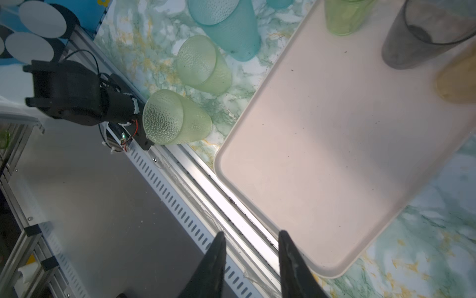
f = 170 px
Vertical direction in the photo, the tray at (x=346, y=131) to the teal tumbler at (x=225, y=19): up.
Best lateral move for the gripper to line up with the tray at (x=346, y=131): right.
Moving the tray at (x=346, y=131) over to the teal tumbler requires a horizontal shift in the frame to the left.
